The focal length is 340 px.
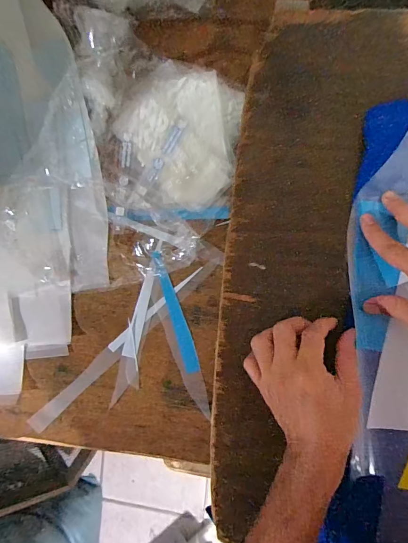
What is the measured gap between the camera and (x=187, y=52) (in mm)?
415

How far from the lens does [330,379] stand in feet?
1.05

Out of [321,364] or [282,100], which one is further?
[282,100]

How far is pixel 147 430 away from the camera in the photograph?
0.45 m

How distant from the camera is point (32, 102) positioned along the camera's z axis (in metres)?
0.43

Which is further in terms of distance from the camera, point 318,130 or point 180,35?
point 180,35

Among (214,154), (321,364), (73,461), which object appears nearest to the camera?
(321,364)

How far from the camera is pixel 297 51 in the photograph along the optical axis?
37.3cm

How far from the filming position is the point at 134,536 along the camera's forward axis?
4.538 feet

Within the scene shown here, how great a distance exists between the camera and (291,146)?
0.38 meters

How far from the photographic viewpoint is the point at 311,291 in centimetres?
37.8

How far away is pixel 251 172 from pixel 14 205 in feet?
0.96

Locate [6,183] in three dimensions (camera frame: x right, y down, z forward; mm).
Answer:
(-247, -110, 429)

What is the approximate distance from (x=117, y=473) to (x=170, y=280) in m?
1.25

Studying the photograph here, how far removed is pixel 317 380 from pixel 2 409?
40.2cm

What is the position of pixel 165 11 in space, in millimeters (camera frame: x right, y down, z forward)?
(-46, -305, 402)

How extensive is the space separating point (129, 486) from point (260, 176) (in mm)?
1433

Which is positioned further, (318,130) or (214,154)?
(214,154)

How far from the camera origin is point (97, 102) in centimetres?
41.2

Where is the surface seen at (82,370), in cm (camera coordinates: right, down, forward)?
(-15.8, 12.9, 44.6)

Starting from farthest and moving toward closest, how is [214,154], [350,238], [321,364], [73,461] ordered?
[73,461]
[214,154]
[350,238]
[321,364]

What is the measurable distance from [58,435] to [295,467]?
1.004 feet

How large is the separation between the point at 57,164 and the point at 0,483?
1054 millimetres
